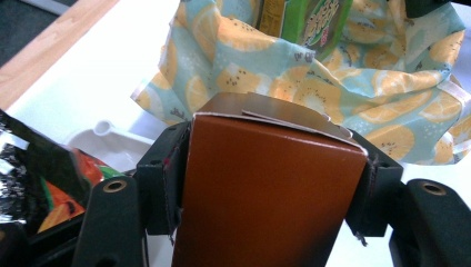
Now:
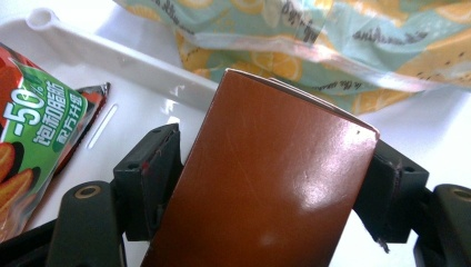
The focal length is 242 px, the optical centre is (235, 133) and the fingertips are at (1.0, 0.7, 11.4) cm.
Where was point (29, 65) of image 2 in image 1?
[103, 164]
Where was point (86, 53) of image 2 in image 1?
[129, 145]
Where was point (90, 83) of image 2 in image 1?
[131, 165]
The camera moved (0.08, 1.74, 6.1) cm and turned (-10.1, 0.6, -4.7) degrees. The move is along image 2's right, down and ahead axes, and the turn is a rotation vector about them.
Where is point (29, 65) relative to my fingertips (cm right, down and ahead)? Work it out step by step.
In image 1: (103, 164)
Lens distortion: small
Corrected for the turn = (103, 164) rotated by (10.1, -0.6, 4.7) degrees = (100, 110)
Shift in x = 100 - 29 = 71 px
Pixels from centre = 100 - 235 = -135 px
Depth = (focal length * move right - pixels from centre * move ahead) / shift = (242 * 0.08 - (-135) * 6.1) / 71 = (19.36 - (-823.5)) / 71 = 842.86 / 71 = 11.9 cm
Right of the camera = (x - centre x) * depth / focal length = (29 - 235) * 11.9 / 242 = -10.1 cm
Down from the camera = (y - centre y) * depth / focal length = (65 - 133) * 11.9 / 242 = -3.3 cm
Offset = (right, down, depth) - fingertips = (-10.1, -3.3, 11.9) - (1.0, 0.7, 11.4) = (-11.1, -4.0, 0.5) cm
Between the fingers? no
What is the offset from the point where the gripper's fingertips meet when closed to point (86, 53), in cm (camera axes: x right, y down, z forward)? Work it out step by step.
In image 1: (129, 145)
Lens distortion: small
Corrected for the turn = (129, 145) rotated by (10.1, -0.6, 4.7) degrees = (126, 93)
Shift in x = 126 - 86 = 40 px
Pixels from centre = 126 - 235 = -109 px
Depth = (focal length * move right - pixels from centre * move ahead) / shift = (242 * 0.08 - (-109) * 6.1) / 40 = (19.36 - (-664.9)) / 40 = 684.26 / 40 = 17.1 cm
Right of the camera ~ -10.7 cm
Down from the camera ~ -5.7 cm
Offset = (right, down, depth) - fingertips = (-10.7, -5.7, 17.1) - (1.0, 0.7, 11.4) = (-11.7, -6.4, 5.7) cm
Between the fingers? no
